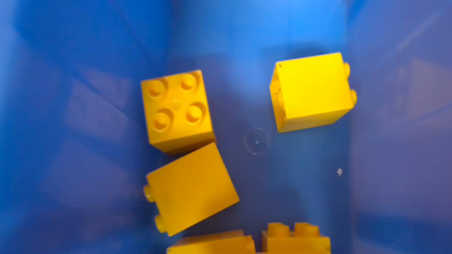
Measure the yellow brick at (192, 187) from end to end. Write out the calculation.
Real size ≈ 3.8 cm
Opposite edges: (157, 206), (226, 171)
Apparent size = sqrt((226 - 157)^2 + (206 - 171)^2) = 77 px
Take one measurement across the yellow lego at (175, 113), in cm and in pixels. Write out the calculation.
Real size ≈ 3.1 cm
Opposite edges: (146, 119), (208, 107)
Apparent size = sqrt((208 - 146)^2 + (119 - 107)^2) = 63 px
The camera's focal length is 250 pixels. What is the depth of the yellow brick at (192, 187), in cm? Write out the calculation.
Depth = focal length * real size / apparent size = 250 * 3.8 / 77 = 12.3 cm
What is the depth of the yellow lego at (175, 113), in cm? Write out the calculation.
Depth = focal length * real size / apparent size = 250 * 3.1 / 63 = 12.3 cm
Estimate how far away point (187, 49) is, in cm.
17.4
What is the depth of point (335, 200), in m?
0.162
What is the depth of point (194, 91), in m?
0.128
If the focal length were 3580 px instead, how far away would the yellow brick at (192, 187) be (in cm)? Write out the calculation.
Depth = focal length * real size / apparent size = 3580 * 3.8 / 77 = 176.7 cm
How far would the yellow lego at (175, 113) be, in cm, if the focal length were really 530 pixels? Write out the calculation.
Depth = focal length * real size / apparent size = 530 * 3.1 / 63 = 26.1 cm
